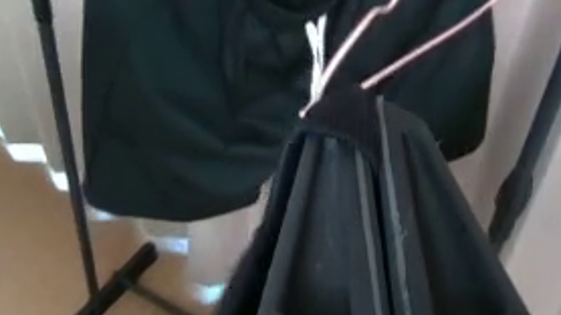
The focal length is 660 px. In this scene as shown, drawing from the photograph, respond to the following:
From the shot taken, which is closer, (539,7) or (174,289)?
(539,7)

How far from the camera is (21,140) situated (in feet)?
6.148

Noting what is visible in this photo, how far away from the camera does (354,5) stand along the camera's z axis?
73.6cm

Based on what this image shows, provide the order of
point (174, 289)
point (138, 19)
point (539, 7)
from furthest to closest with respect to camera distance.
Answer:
point (174, 289), point (539, 7), point (138, 19)

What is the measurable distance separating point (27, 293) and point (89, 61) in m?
1.004

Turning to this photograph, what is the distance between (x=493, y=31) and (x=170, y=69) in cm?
40.7

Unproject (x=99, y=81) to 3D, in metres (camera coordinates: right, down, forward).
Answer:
(-0.201, -0.086, 0.756)

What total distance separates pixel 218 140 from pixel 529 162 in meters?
0.345

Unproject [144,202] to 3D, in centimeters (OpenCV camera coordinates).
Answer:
(-17.7, 6.0, 88.7)

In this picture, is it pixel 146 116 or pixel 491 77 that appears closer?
pixel 146 116

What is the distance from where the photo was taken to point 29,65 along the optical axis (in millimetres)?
1597

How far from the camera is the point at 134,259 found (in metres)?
1.626

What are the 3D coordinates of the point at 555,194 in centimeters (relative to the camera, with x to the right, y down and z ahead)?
(40.4, 5.4, 93.8)

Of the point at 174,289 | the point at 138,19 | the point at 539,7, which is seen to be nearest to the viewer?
the point at 138,19

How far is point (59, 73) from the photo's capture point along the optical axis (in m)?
1.115

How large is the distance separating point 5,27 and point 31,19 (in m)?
0.126

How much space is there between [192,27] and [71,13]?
0.738 meters

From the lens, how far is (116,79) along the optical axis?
2.432 ft

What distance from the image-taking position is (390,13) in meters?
0.747

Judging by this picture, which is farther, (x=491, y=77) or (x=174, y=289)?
(x=174, y=289)

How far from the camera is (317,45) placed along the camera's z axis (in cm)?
71.1

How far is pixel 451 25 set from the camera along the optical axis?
0.790 metres

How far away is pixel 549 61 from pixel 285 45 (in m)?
0.379
